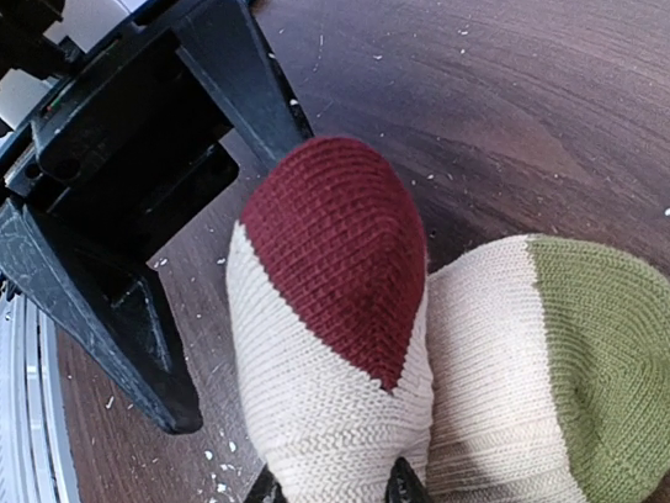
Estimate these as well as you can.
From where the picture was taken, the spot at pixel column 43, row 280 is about 9 centimetres away.
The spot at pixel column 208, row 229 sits 21 centimetres from the camera.
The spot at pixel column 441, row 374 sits 10 centimetres from the camera.
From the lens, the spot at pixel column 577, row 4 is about 15 centimetres away.
